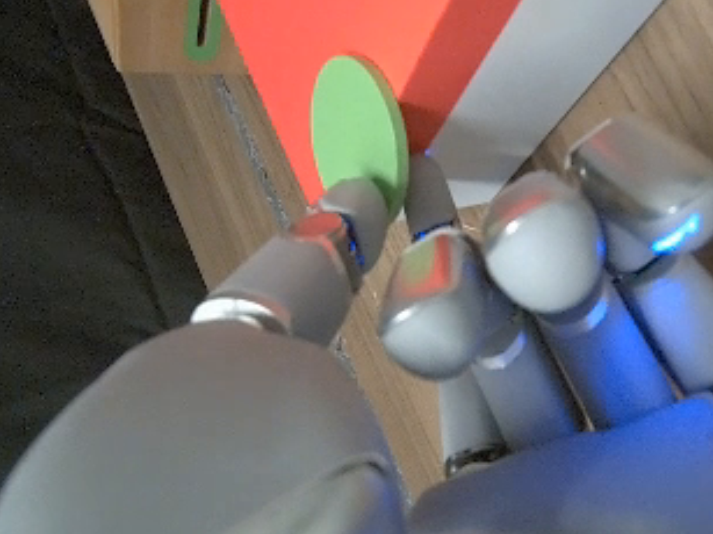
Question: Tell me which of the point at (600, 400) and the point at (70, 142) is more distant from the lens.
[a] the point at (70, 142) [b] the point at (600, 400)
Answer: a

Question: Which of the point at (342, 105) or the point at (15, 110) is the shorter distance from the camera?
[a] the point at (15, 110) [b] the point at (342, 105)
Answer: b

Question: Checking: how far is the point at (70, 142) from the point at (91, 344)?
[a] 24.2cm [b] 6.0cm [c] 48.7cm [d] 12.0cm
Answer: a

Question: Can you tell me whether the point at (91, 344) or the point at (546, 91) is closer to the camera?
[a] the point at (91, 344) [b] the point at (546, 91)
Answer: b

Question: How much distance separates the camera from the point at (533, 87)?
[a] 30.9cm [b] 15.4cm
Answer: b

